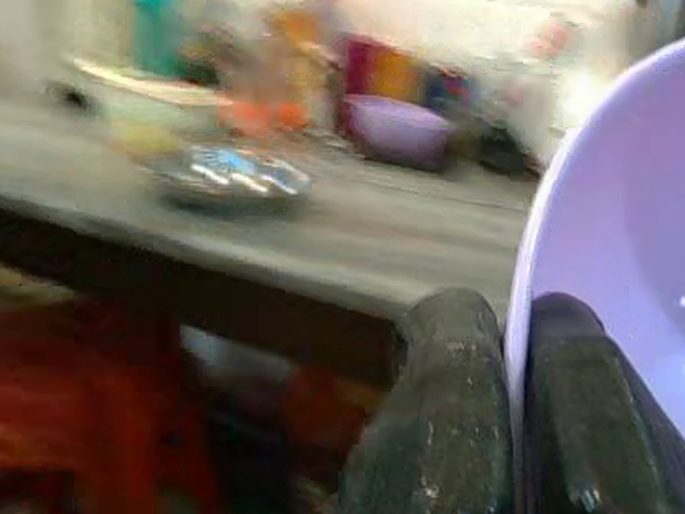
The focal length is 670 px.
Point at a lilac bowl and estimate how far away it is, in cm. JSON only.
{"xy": [401, 131], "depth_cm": 96.3}
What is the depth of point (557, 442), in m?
0.065
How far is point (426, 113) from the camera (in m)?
1.053
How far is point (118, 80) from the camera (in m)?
0.964
